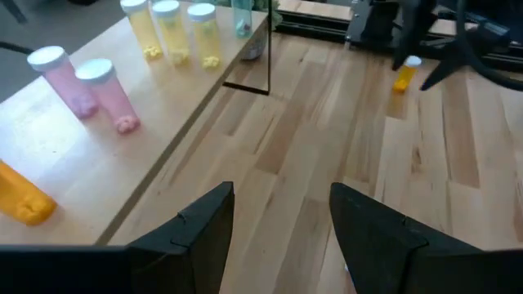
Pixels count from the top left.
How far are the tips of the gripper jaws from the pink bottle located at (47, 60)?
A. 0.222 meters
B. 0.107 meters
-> A
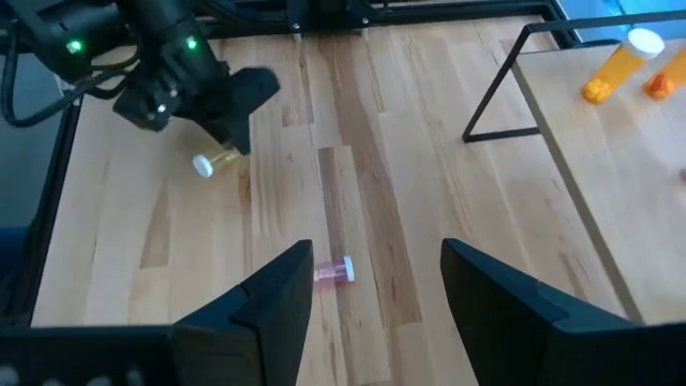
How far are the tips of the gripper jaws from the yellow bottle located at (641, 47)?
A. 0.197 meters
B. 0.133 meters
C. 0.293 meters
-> C
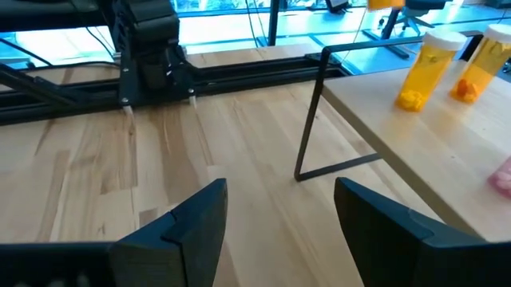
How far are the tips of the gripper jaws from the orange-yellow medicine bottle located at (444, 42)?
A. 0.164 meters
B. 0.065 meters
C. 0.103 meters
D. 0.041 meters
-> A
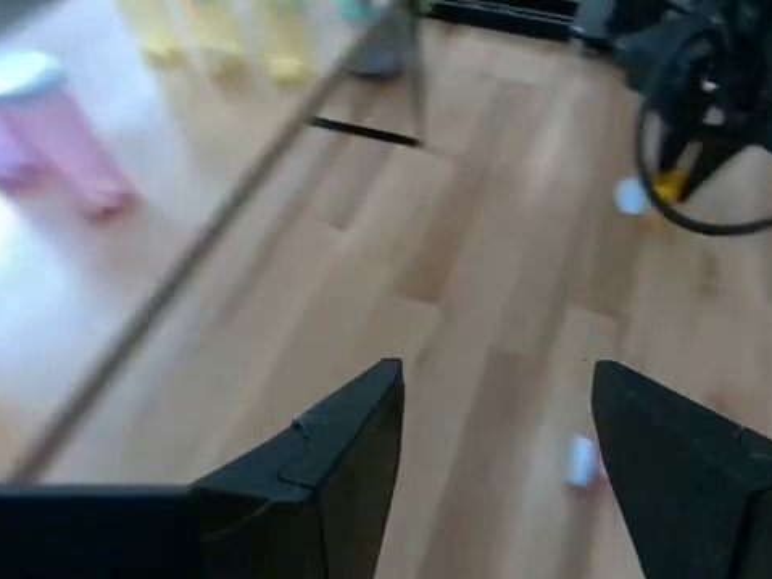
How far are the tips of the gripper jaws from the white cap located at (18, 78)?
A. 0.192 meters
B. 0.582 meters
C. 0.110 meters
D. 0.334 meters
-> A
